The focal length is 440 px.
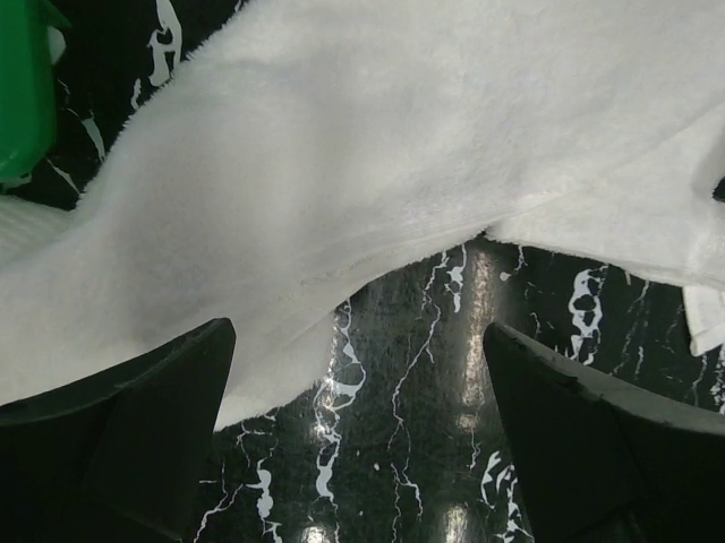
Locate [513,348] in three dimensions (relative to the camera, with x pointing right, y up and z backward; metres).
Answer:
(0.041, -0.020, -0.122)

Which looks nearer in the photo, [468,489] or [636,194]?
[636,194]

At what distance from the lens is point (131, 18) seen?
0.188 m

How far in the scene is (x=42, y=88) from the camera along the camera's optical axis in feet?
0.460

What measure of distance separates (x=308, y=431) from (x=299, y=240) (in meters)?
0.113

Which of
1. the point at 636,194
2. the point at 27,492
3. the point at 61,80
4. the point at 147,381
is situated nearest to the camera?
the point at 27,492

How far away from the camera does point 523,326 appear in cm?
26.5

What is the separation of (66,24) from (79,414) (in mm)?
182

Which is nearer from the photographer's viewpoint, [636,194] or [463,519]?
[636,194]

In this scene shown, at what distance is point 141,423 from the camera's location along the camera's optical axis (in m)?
0.092

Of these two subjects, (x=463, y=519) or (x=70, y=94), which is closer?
(x=70, y=94)

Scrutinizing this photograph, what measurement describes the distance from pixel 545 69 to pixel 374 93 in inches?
3.41

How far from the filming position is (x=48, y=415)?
0.223ft

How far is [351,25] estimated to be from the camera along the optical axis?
19.4 cm

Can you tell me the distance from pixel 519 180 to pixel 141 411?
0.637 ft

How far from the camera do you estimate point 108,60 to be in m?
0.188

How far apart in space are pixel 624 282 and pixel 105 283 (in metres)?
0.287

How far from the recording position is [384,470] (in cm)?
25.6

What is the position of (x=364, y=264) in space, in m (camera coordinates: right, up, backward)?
(0.000, 0.005, -0.206)

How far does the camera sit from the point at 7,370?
5.67 inches

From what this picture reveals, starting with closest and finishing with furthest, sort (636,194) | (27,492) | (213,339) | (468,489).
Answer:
1. (27,492)
2. (213,339)
3. (636,194)
4. (468,489)

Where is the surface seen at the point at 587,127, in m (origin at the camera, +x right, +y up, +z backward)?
(0.115, 0.077, -0.225)
